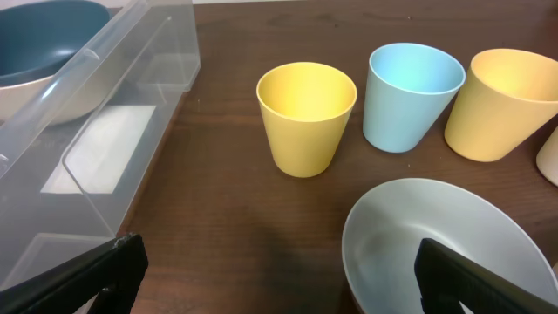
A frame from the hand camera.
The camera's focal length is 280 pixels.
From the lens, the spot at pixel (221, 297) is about 7.7 inches away.
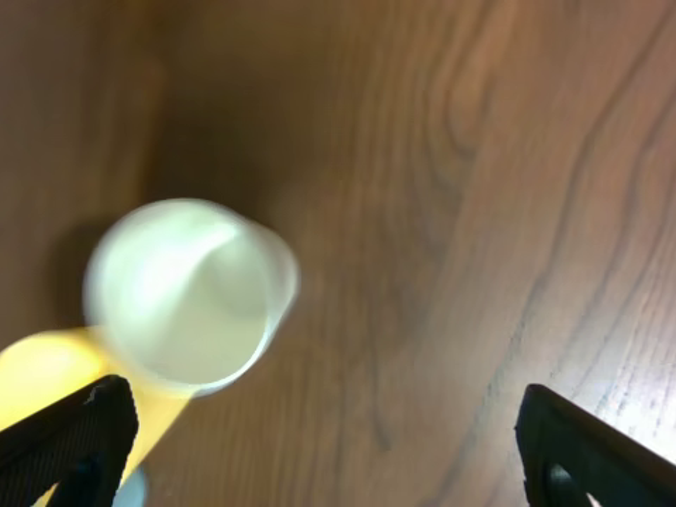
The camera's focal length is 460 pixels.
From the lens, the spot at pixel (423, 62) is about 9.4 inches away.
